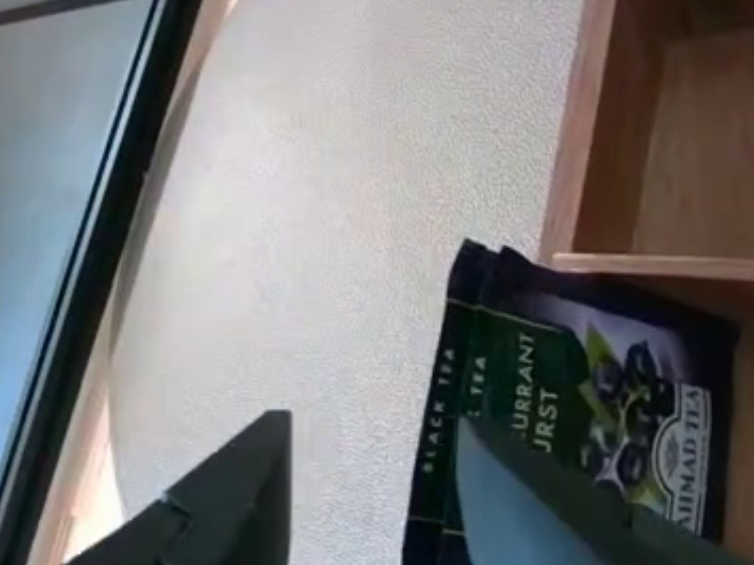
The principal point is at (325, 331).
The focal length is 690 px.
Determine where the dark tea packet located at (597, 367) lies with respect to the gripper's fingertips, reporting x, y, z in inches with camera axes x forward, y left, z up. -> 1.3, -1.8, 0.4
